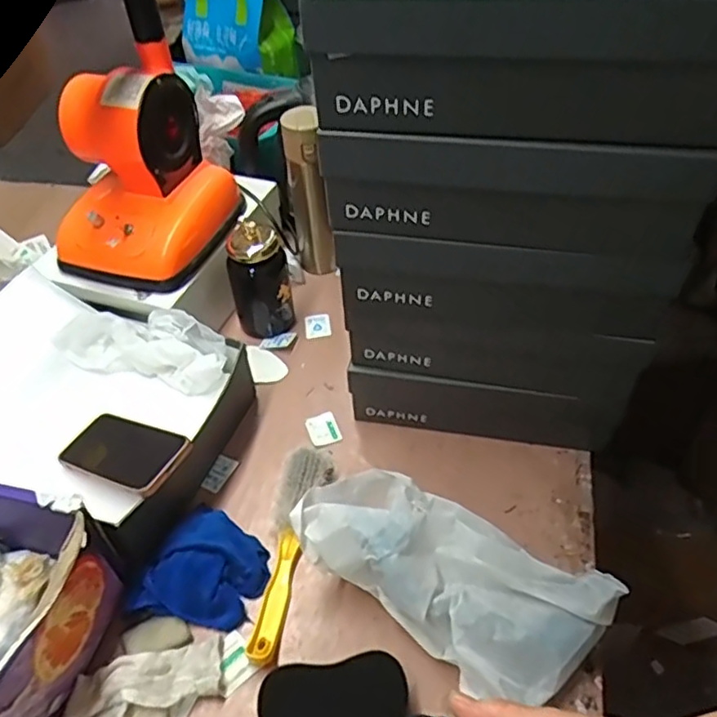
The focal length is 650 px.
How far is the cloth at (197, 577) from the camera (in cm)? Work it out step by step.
Opposite edges: (222, 510), (158, 614)
Physical span across the view ~ 12.3 cm
Apparent span = sqrt((222 - 158)**2 + (614 - 510)**2) = 122 px
Depth = focal length * physical span / apparent span = 650 * 12.3 / 122 = 65.5 cm
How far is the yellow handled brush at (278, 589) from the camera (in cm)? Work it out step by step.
Opposite edges: (319, 449), (251, 663)
Physical span across the view ~ 23.0 cm
Apparent span = sqrt((319 - 251)**2 + (663 - 449)**2) = 225 px
Depth = focal length * physical span / apparent span = 650 * 23.0 / 225 = 66.4 cm
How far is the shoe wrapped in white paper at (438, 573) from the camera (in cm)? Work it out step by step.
Opposite edges: (289, 513), (585, 658)
Physical span across the view ~ 30.8 cm
Apparent span = sqrt((585 - 289)**2 + (658 - 513)**2) = 330 px
Depth = focal length * physical span / apparent span = 650 * 30.8 / 330 = 60.7 cm
